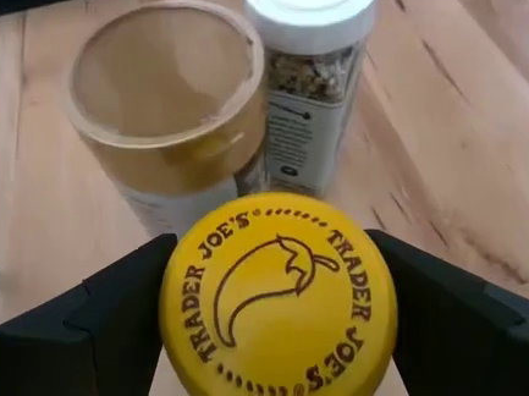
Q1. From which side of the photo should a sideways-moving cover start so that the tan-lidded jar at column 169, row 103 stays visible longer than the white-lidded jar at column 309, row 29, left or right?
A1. right

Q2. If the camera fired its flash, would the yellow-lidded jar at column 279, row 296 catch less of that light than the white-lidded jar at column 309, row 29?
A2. no

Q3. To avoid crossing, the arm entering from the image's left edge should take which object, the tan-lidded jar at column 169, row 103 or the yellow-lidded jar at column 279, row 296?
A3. the tan-lidded jar

